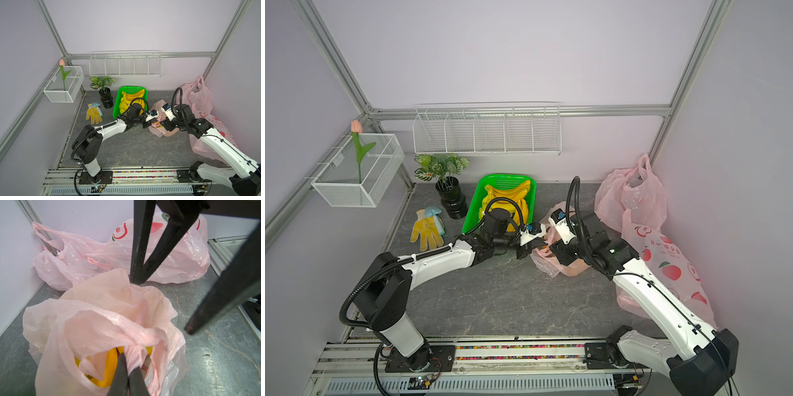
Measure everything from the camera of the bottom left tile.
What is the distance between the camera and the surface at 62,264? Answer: 363 mm
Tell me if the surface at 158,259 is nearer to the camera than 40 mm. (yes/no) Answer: no
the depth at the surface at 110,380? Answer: 108 mm
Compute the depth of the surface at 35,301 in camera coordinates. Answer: 423 mm
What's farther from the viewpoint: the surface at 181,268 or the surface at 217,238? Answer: the surface at 217,238
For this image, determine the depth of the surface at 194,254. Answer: 299 mm
